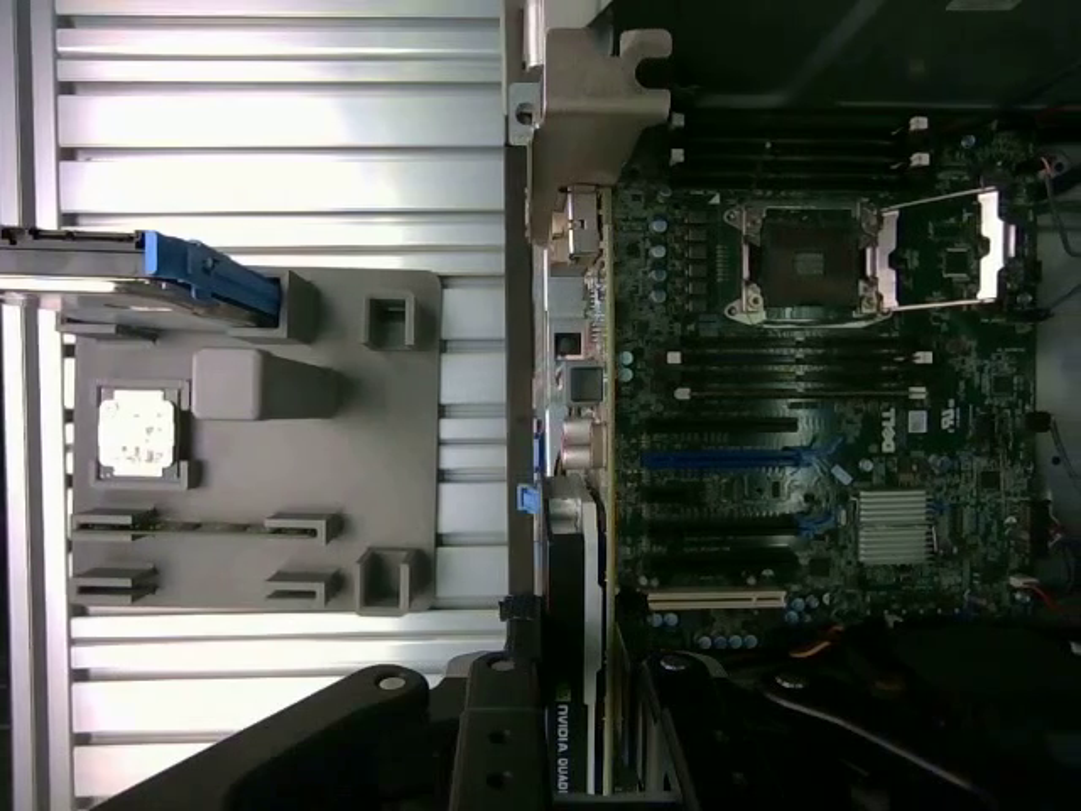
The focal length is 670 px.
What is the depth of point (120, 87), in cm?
40.2
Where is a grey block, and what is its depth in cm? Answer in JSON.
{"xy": [239, 384], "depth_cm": 26.2}
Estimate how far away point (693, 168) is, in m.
0.39
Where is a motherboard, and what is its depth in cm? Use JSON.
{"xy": [823, 350], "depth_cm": 39.6}
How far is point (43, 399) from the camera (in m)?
0.40
